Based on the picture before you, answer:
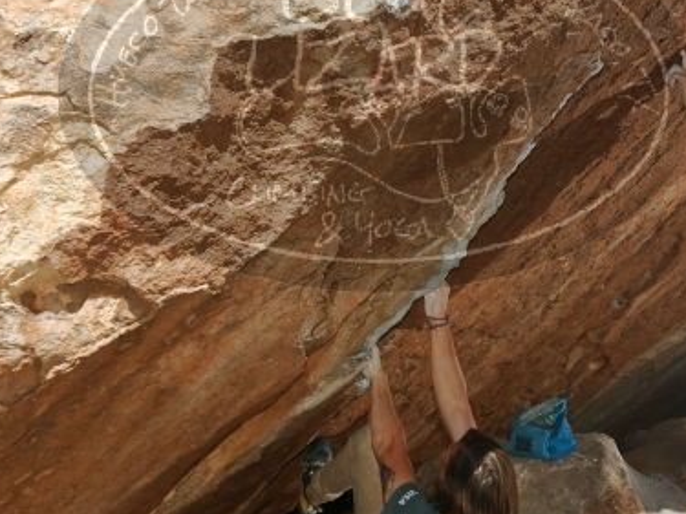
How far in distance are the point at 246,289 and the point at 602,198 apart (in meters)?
1.16

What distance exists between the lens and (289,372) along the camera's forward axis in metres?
2.96

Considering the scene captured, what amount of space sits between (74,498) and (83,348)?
598 millimetres

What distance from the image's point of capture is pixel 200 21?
7.47 feet

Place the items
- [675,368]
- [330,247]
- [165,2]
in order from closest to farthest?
1. [165,2]
2. [330,247]
3. [675,368]

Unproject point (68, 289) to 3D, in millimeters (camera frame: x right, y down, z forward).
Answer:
(-491, 59, 2393)

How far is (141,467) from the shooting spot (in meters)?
2.97

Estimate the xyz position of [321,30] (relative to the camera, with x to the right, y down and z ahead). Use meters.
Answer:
(-0.04, -0.39, 2.33)

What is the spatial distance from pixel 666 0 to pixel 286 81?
0.90m

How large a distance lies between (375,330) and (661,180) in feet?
2.98

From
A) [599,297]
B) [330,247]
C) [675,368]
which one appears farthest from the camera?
[675,368]

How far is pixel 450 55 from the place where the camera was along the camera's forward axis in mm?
2460

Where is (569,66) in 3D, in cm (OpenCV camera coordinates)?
(46, -38, 268)

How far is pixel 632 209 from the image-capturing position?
3.54 meters

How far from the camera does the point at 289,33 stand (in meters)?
2.31

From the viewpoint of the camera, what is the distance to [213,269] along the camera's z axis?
248 cm

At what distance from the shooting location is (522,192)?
306cm

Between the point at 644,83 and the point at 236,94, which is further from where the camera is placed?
the point at 644,83

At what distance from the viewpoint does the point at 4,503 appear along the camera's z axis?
2752mm

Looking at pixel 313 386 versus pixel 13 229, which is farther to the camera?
pixel 313 386

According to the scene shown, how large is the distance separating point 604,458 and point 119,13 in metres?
2.08

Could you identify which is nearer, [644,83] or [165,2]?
[165,2]

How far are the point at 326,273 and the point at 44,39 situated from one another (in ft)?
2.64
